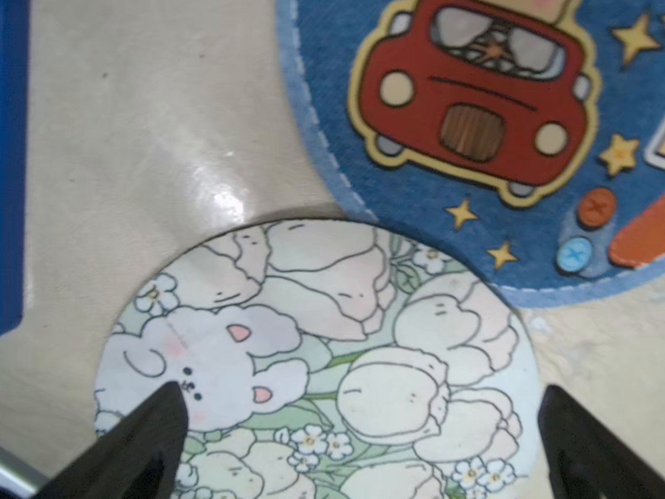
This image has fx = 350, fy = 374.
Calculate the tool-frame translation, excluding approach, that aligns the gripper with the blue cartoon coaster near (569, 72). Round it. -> In gripper coordinates, pointing the fingers straight at the blue cartoon coaster near (569, 72) calls for a shift of 6 centimetres right and 7 centimetres up.
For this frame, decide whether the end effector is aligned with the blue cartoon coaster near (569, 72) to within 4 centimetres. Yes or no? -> No.
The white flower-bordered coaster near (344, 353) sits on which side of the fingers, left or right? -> The answer is left.
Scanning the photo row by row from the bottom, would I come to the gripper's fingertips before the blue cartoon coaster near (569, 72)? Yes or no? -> Yes.
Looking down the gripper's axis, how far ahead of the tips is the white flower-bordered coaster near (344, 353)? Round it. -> It's 3 centimetres.
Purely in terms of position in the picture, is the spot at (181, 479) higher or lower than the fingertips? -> The spot at (181, 479) is lower in the picture.
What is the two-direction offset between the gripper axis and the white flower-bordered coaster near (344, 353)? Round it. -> You'd move 1 centimetre to the left and 2 centimetres down.
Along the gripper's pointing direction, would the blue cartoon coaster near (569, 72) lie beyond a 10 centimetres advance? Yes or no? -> No.
